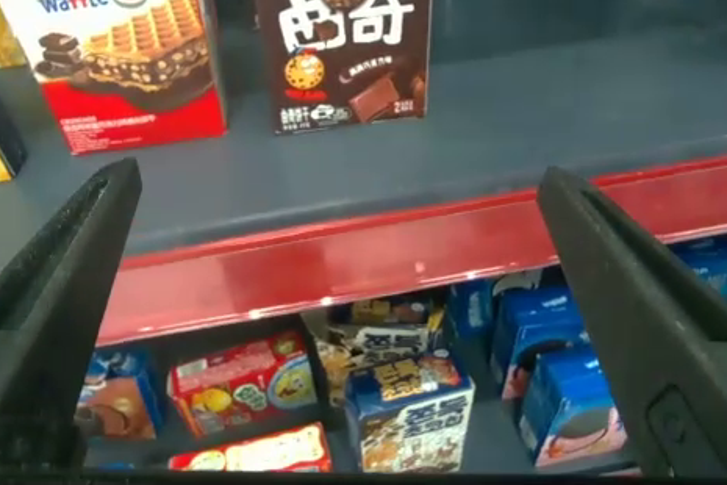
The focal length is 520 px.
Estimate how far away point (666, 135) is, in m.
0.274
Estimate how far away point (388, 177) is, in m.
0.268
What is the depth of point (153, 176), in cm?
29.1
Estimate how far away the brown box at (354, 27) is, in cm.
27.7
